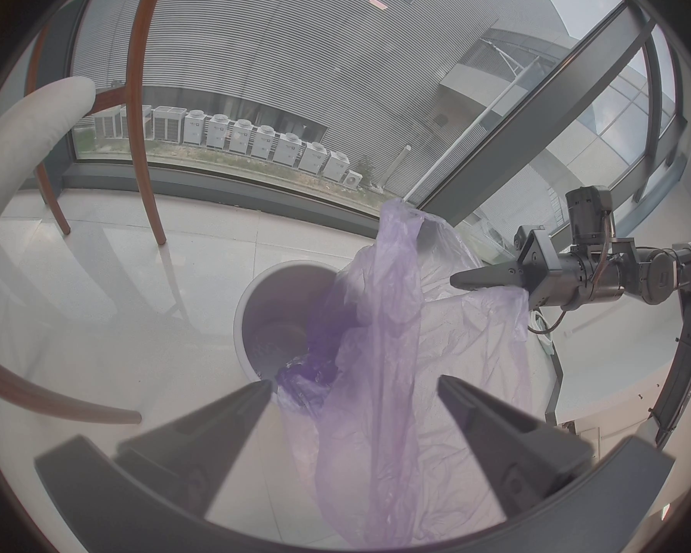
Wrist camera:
(1) Depth order question: does the spot at pixel (365, 118) come after the spot at pixel (449, 213) going away from the camera? (yes/no)
Solution: No.
(2) depth of the spot at pixel (237, 137)
Solution: Around 48.8 centimeters.
(3) For this image, determine the depth of the spot at pixel (488, 183).
Solution: Around 57.4 centimeters.
(4) So how far away from us is the spot at pixel (473, 200) in this picture?
Solution: Around 62.8 centimeters.
(5) I need to know if the spot at pixel (428, 165) is closer than 160 centimeters to the camera. (yes/no)
Solution: Yes.
(6) distance camera the spot at pixel (289, 229)
Solution: Around 65.4 centimeters.
